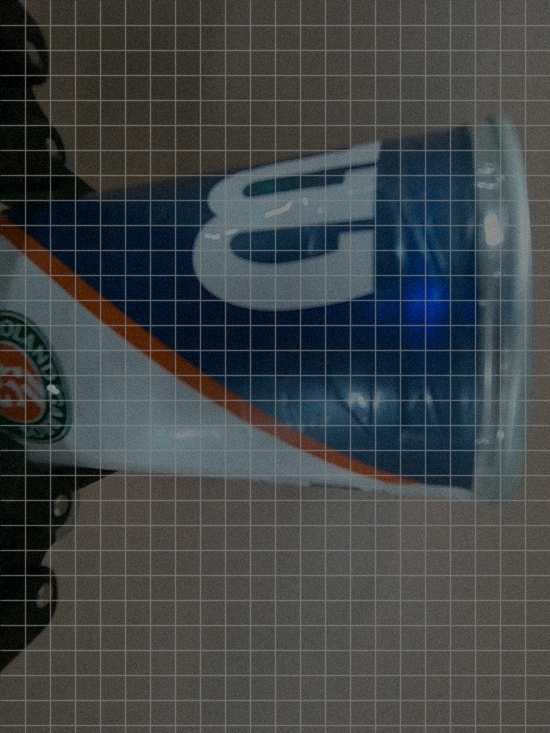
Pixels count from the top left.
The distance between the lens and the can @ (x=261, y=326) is 3 inches.
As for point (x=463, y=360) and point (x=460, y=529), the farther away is point (x=460, y=529).
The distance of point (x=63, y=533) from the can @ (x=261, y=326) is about 4 inches.
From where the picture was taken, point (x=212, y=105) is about 9 inches away.
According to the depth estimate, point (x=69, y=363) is 3 inches from the camera.
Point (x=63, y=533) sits 6 inches from the camera.
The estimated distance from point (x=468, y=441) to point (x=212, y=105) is 8 inches.
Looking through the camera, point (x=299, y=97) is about 8 inches away.
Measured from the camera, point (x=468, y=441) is 3 inches away.
